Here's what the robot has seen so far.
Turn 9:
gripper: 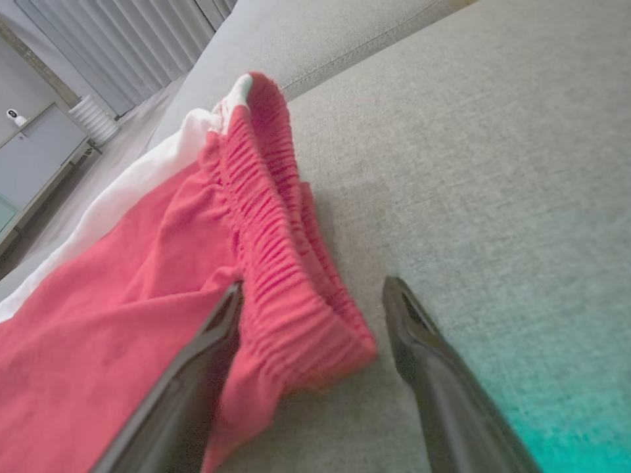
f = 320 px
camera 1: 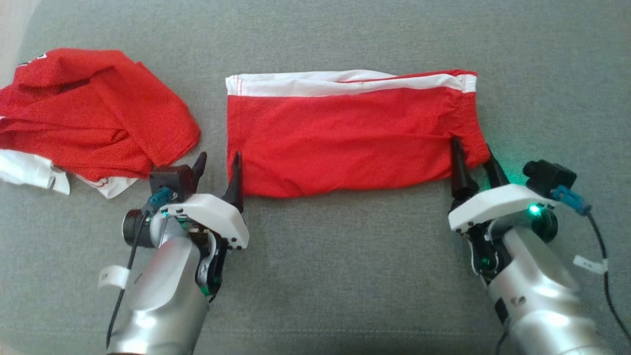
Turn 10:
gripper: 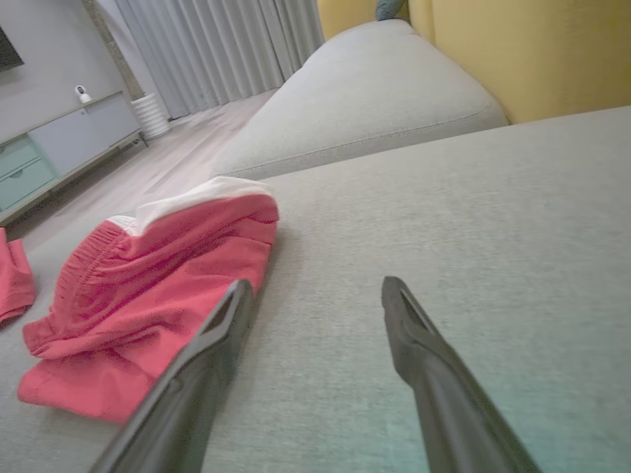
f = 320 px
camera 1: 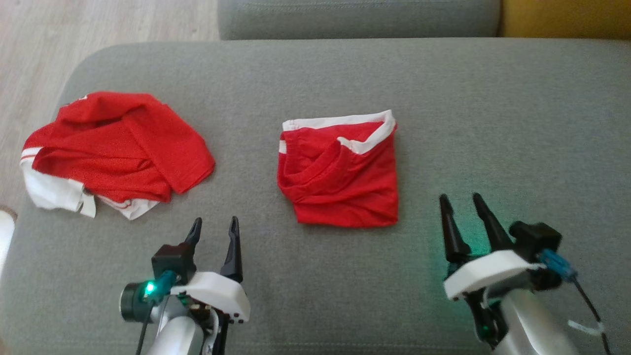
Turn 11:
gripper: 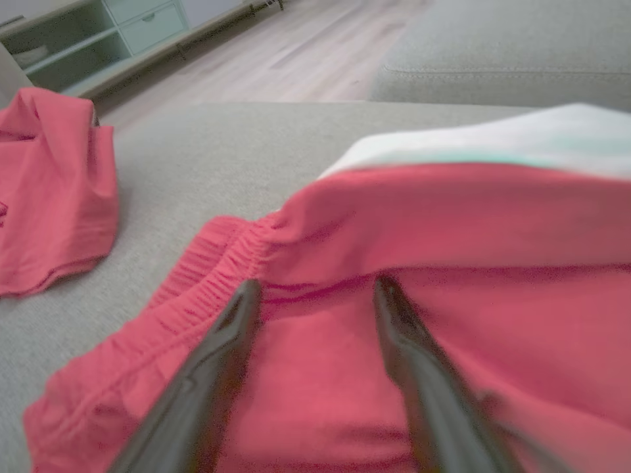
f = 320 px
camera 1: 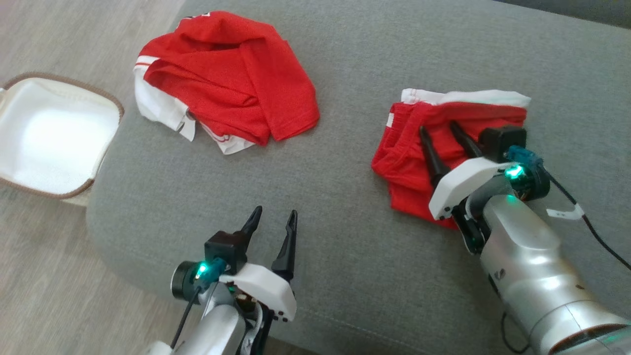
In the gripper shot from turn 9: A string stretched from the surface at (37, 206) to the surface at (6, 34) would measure 1584mm.
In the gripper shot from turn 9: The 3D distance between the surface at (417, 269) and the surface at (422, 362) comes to 35mm.
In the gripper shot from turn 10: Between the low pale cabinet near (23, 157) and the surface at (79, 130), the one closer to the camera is the low pale cabinet near (23, 157).
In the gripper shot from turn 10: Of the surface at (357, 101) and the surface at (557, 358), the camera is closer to the surface at (557, 358).
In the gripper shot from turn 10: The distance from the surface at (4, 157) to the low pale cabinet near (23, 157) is 115mm.
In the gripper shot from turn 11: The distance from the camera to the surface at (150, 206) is 225mm.
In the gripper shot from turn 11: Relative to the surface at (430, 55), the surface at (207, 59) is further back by 1744mm.
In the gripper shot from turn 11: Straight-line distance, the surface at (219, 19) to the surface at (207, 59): 373mm.
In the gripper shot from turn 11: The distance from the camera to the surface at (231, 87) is 1643mm.
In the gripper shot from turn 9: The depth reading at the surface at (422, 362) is 74mm.
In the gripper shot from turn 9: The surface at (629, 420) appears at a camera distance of 59mm.
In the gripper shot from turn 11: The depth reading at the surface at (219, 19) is 2292mm.
